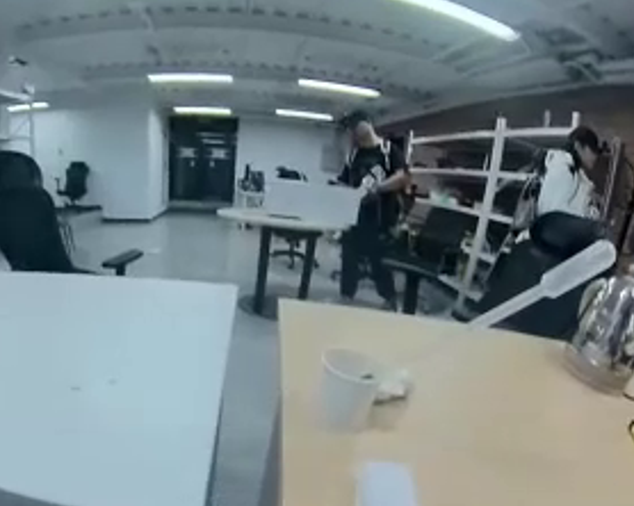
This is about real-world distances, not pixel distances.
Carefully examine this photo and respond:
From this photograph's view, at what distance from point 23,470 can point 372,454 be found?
0.326 metres

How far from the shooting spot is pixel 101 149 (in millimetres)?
5466

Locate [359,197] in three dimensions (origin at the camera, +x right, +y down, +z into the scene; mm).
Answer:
(282, -371, 2445)

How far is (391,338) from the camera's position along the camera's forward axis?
23.97 inches

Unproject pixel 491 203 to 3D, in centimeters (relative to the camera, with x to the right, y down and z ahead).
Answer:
(177.5, -54.3, 367.2)

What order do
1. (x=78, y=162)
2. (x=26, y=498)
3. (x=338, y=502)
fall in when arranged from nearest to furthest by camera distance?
(x=26, y=498) < (x=338, y=502) < (x=78, y=162)

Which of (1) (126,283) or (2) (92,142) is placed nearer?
(1) (126,283)

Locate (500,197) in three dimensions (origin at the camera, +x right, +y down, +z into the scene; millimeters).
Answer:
(1922, -634, 3761)

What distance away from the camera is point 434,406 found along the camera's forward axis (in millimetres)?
423

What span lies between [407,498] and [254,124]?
6429 mm

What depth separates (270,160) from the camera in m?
6.226

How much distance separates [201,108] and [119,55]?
1.638 meters

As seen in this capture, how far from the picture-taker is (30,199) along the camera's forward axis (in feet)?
3.101

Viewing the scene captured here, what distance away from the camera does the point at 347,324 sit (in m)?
0.638

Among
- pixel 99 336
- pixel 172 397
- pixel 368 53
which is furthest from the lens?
pixel 368 53

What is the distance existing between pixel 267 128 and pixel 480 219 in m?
3.860

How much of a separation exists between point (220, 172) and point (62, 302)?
19.617 feet

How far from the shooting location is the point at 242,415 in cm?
139.0

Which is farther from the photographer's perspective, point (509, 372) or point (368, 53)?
point (368, 53)

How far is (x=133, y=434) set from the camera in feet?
0.823

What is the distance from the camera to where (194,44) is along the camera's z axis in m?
4.477

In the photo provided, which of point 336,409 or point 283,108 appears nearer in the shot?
point 336,409

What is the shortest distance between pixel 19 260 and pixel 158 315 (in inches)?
42.66
